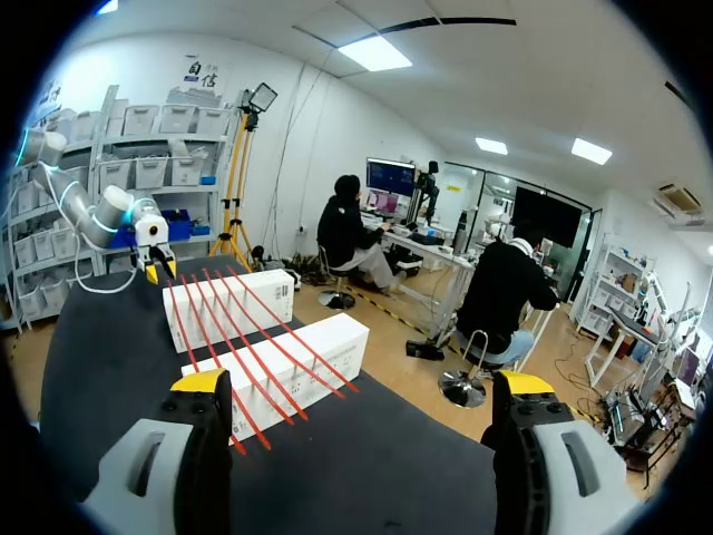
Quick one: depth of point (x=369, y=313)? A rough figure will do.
2.20 m
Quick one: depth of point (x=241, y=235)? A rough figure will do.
2.40 m
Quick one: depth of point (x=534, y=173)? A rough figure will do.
4.09 m
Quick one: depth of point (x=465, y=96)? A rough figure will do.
2.18 m
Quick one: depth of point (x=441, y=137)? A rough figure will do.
4.29 m
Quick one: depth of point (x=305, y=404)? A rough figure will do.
0.31 m
